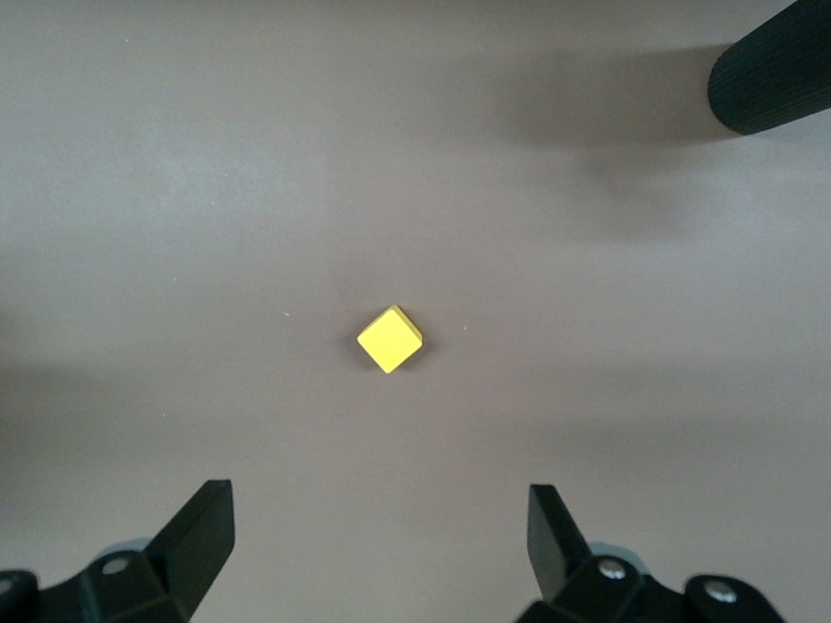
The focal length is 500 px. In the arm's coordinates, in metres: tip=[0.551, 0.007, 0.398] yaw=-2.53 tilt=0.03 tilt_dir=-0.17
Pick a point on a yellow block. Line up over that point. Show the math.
Yellow block: pixel (391, 338)
Spot straight below the gripper: (412, 340)
Error right in the image ≈ -0.022 m
Error up in the image ≈ 0.002 m
Image right, in the arm's axes = (cos(yaw), sin(yaw)) = (cos(-2.53), sin(-2.53)) = (-0.819, -0.574)
Image up, in the arm's axes = (-sin(yaw), cos(yaw)) = (0.574, -0.819)
Move = error right · image right + error up · image up = -0.022 · (-0.819, -0.574) + 0.002 · (0.574, -0.819) = (0.019, 0.011) m
New position = tip + move = (0.551, 0.007) + (0.019, 0.011) = (0.570, 0.018) m
Distance to move = √(0.019² + 0.011²) = 0.022 m
Already lined up (within 0.02 m)? 0.022 ≥ 0.02, so no
